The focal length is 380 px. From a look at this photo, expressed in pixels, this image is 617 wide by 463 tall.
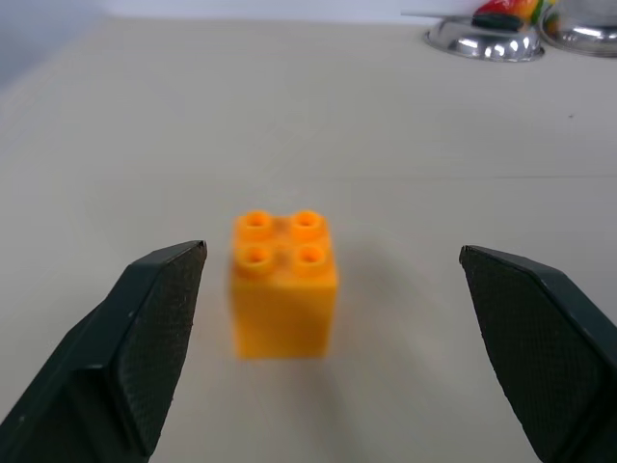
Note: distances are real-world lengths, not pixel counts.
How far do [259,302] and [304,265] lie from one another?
0.062ft

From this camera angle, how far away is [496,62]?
440mm

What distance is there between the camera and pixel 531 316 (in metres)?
0.071

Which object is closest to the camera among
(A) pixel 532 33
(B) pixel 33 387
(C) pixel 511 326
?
(B) pixel 33 387

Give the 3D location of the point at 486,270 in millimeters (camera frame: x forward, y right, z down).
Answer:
(89, 42, 9)

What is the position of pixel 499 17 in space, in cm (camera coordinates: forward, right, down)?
(48.5, 24.7, -27.9)

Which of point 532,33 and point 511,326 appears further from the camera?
point 532,33

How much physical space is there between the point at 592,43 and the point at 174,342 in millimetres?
619

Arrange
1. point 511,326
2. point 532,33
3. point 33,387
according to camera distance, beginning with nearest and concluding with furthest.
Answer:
point 33,387, point 511,326, point 532,33

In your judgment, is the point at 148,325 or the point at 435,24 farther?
the point at 435,24

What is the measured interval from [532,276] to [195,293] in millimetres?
75

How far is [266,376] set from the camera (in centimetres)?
12.8

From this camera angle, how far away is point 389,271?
0.517 feet

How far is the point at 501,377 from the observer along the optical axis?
79 mm

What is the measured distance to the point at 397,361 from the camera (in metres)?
0.130

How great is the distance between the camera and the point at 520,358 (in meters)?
0.073

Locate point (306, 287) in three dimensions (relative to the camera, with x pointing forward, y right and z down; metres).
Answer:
(0.116, -0.001, 0.017)

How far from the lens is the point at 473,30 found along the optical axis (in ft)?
1.575

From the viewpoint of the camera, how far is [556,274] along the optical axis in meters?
0.074

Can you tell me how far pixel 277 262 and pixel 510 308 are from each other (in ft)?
0.223

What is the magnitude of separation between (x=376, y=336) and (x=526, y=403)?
0.230 ft

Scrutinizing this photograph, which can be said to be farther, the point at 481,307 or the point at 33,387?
the point at 481,307

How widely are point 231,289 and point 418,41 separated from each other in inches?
19.47
